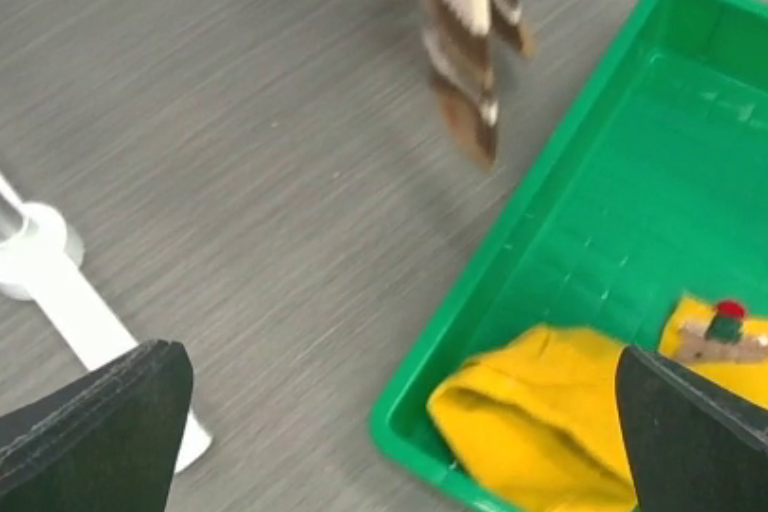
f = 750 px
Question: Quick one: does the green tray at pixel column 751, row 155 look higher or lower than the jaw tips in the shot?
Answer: higher

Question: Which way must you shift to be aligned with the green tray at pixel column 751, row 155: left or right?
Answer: right

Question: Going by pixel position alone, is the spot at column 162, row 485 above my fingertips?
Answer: no

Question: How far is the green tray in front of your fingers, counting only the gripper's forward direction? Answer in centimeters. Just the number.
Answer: 29.5

